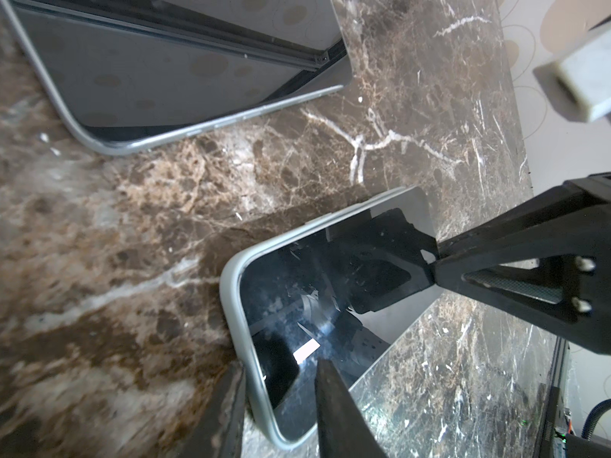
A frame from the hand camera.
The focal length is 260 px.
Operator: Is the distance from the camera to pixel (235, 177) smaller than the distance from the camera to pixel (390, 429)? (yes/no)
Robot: Yes
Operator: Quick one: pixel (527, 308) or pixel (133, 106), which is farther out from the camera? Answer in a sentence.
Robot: Seen from the camera, of pixel (133, 106) and pixel (527, 308) the further one is pixel (527, 308).
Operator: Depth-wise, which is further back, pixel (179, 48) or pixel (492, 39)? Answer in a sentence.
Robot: Given pixel (179, 48) and pixel (492, 39), the farther one from the lens is pixel (492, 39).
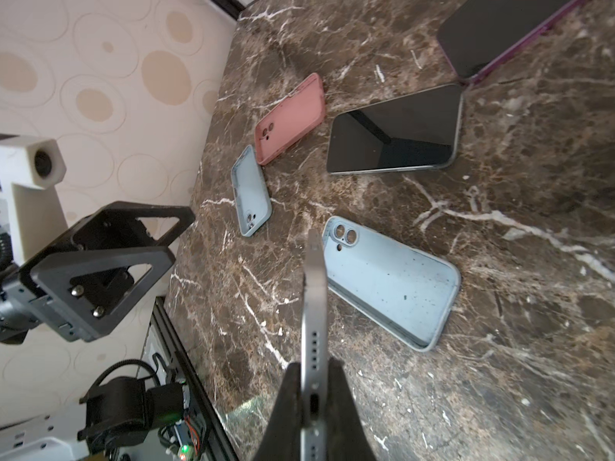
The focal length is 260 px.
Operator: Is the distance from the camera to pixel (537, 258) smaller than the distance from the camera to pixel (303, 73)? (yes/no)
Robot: Yes
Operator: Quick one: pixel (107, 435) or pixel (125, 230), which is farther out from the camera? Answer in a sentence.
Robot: Seen from the camera, of pixel (125, 230) and pixel (107, 435) the further one is pixel (107, 435).
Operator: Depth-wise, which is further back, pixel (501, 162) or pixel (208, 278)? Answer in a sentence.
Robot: Given pixel (501, 162) and pixel (208, 278), the farther one from the lens is pixel (208, 278).
